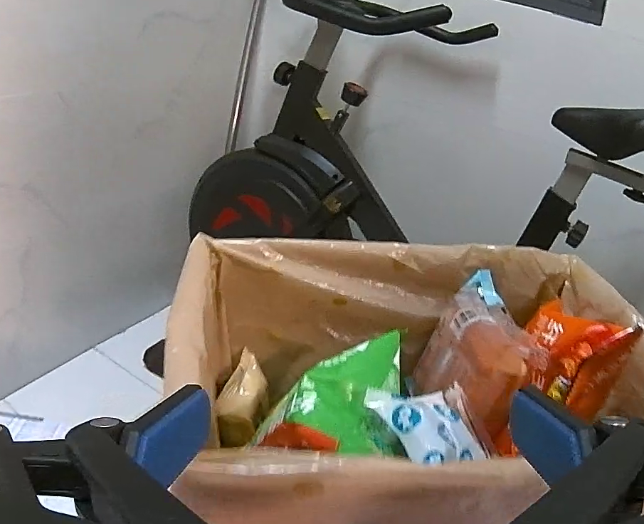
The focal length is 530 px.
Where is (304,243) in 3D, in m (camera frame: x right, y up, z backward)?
(-0.013, 0.013, -0.370)

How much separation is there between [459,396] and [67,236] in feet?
3.51

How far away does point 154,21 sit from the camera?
116.5 centimetres

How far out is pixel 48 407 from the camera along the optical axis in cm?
110.5

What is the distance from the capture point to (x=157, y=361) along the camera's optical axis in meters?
1.29

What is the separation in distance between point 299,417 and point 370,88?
4.431 ft

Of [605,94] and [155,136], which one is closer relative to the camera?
[605,94]

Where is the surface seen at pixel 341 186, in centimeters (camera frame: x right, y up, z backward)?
(4.6, 17.7, -123.2)

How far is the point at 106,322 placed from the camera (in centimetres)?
131.6

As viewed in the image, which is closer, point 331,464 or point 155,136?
point 331,464

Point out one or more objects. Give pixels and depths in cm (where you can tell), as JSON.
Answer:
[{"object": "orange bag", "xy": [583, 355], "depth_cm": 29.2}, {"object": "cardboard box", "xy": [356, 490], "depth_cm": 18.3}, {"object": "green bag", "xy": [341, 391], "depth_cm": 28.5}, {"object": "white-and-blue pack", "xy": [434, 426], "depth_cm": 26.7}, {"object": "black exercise bike", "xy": [313, 184], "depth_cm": 126.5}, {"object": "clear orange pack", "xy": [470, 348]}]

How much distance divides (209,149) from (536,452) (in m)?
1.51

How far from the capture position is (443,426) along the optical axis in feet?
0.88

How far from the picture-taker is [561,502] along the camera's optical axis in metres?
0.07

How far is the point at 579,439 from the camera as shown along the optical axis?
0.304 feet

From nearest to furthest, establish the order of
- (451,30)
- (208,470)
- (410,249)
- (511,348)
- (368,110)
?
(208,470)
(511,348)
(410,249)
(451,30)
(368,110)

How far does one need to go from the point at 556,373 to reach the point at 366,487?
0.18 m

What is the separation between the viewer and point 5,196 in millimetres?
955
